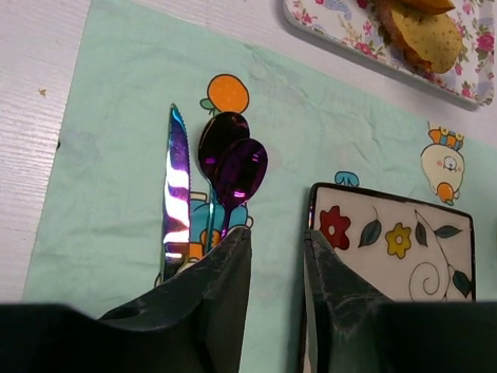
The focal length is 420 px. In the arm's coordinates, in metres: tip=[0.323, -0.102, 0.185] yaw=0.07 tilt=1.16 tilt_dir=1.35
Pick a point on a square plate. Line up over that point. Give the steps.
Square plate: pixel (416, 241)
Going straight down, the gripper lands at: (154, 253)
Offset right in the image: about 0.249 m
Offset up in the image: about 0.017 m
Image right, in the arm's axes = (cos(yaw), sin(yaw)) = (cos(0.07), sin(0.07)) = (0.998, 0.070)
Image up, in the arm's axes = (-sin(yaw), cos(yaw)) = (-0.070, 0.998)
Move = offset right * image right + offset up * image up = 0.249 * (0.998, 0.070) + 0.017 * (-0.070, 0.998) = (0.247, 0.034) m
Goal = tip + move = (0.323, -0.102) + (0.247, 0.034) = (0.570, -0.068) m
Length of the move = sqrt(0.247^2 + 0.034^2) = 0.249 m
Lined up before moving (within 0.02 m)? 0.249 >= 0.02, so no
